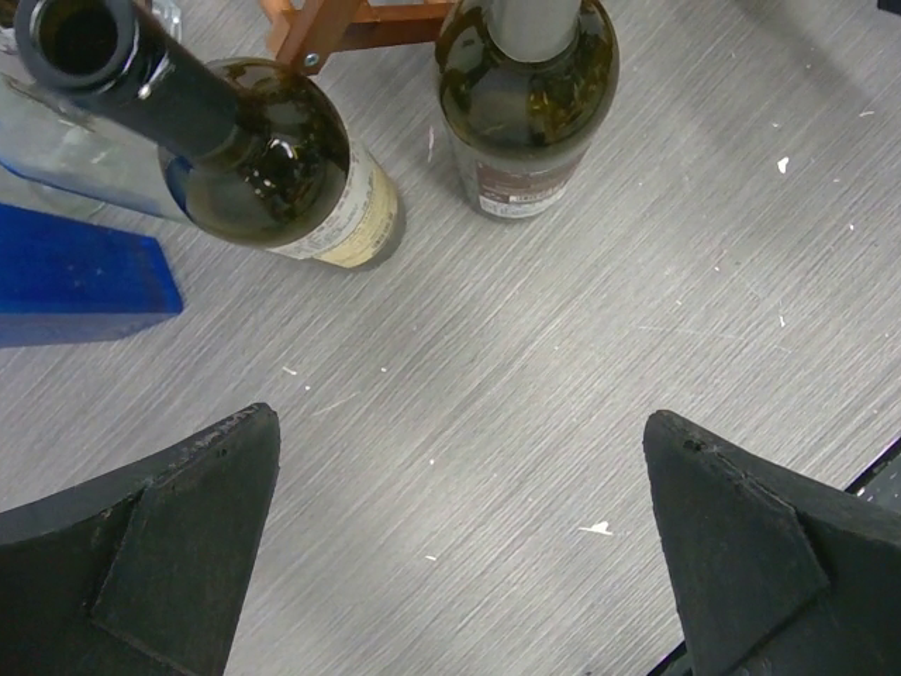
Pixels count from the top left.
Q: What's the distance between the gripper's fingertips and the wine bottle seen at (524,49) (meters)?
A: Around 0.121 m.
